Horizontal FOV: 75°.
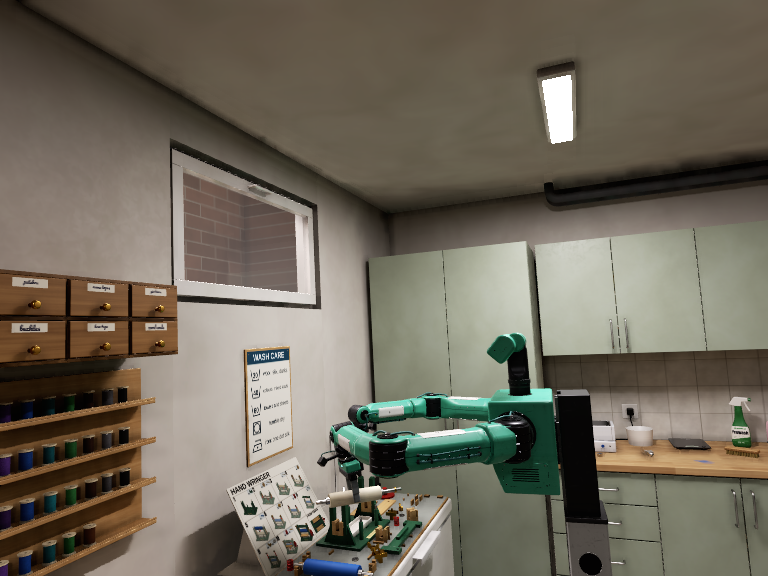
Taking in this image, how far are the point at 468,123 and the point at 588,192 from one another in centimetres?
118.3

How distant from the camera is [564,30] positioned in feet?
4.768

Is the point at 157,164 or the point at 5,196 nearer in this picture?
the point at 5,196

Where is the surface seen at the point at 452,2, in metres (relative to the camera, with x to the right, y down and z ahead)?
(0.178, -0.742, 1.304)

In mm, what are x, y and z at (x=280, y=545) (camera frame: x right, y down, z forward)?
(-339, 844, 1645)

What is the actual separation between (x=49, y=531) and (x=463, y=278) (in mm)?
2179

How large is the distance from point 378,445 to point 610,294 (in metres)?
1.939

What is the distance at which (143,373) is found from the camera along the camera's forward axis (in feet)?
4.845

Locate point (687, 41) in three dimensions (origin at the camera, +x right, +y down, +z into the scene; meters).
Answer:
(0.934, -0.759, 1.544)

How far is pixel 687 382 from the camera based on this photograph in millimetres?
2833

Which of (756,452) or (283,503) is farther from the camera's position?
(756,452)

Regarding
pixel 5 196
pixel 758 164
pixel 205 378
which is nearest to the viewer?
pixel 5 196

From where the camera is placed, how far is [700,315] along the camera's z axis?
257.3 centimetres

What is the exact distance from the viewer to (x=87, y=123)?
1.369 m

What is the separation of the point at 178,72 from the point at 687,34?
1.559 m

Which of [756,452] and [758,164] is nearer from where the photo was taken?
[756,452]

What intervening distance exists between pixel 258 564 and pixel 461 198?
7.808 ft

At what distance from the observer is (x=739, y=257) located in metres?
2.528

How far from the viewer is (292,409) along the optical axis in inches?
86.99

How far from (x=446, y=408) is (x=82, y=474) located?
1.342 m

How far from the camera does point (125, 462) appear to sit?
54.57 inches

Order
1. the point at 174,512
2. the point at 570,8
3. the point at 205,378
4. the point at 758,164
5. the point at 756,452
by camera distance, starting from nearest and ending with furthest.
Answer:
1. the point at 570,8
2. the point at 174,512
3. the point at 205,378
4. the point at 756,452
5. the point at 758,164

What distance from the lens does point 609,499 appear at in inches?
95.54
